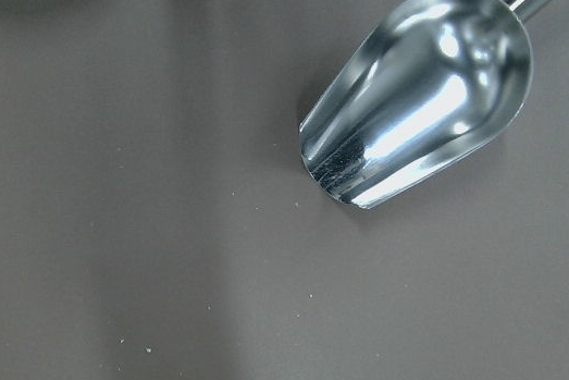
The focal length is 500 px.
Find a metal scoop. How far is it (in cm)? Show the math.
Location: (418, 95)
Endpoints: (389, 15), (503, 129)
Size in pixels = sqrt((503 - 389)**2 + (129 - 15)**2) = 161 px
Actual size ~ 9.8 cm
Distance from the camera = focal length * actual size / size in pixels = 500 * 9.8 / 161 = 30.4 cm
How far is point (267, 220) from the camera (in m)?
0.341
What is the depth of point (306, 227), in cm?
34.1
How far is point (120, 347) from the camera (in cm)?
34.8
